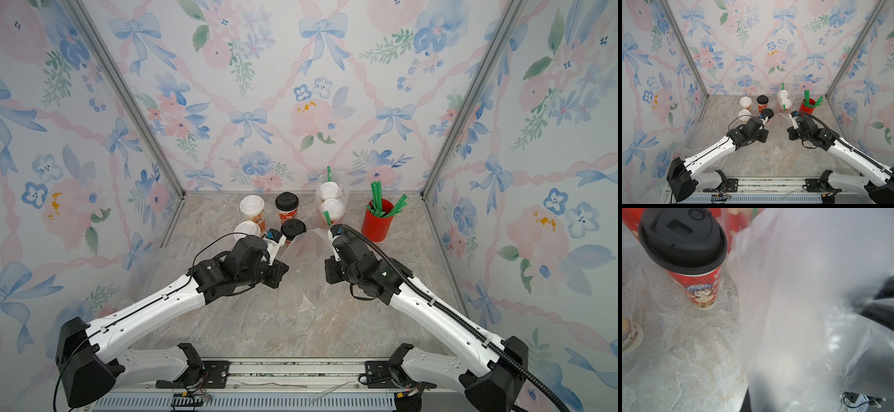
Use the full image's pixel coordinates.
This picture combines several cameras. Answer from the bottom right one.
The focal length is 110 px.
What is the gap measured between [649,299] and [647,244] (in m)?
0.18

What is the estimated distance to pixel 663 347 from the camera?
23.2 centimetres

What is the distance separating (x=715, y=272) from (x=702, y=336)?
0.16m

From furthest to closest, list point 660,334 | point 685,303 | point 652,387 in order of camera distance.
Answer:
1. point 685,303
2. point 660,334
3. point 652,387

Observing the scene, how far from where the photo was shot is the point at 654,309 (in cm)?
24.8

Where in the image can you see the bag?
(802, 313)

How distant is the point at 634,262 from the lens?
262 mm

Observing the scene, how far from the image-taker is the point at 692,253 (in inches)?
4.71

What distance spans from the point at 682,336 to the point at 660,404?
0.12 metres

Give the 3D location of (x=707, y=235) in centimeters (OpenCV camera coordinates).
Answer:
(-5.6, -7.8, 13.0)

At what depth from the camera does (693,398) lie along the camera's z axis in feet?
0.73

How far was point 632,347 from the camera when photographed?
205mm

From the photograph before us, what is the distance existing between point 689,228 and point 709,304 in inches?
5.81

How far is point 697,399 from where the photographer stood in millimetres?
225

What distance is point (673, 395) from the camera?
0.21 m

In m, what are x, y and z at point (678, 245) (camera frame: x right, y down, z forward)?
(-0.078, -0.059, 0.114)

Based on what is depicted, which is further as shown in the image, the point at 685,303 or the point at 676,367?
the point at 685,303

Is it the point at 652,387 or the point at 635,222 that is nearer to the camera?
the point at 635,222
